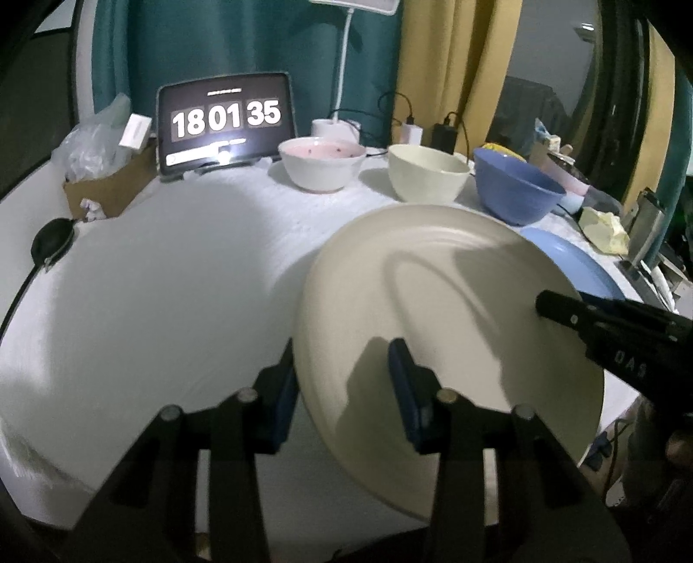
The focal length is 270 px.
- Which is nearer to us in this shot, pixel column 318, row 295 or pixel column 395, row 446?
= pixel column 395, row 446
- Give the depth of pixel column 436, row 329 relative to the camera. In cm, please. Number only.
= 15
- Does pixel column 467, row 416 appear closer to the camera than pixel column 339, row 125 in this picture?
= yes
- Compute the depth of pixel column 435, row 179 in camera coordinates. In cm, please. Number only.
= 29
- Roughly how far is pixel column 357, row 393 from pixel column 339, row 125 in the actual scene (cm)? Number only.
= 44
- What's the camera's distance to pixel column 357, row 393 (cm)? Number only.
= 10
